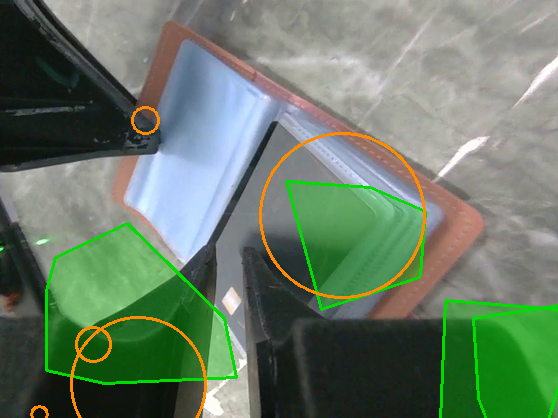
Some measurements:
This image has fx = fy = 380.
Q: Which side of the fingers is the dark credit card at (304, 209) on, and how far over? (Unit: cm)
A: right 2.7cm
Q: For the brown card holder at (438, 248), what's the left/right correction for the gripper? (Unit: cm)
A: right 6.7cm
